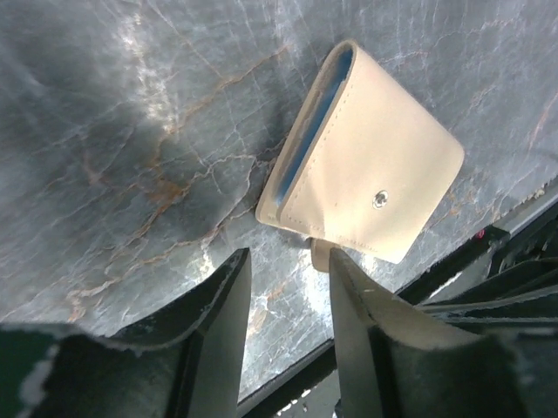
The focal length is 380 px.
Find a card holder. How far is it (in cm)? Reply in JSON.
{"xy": [369, 161], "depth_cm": 15.9}
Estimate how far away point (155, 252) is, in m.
0.137
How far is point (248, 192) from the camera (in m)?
0.152
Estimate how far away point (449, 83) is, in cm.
20.2
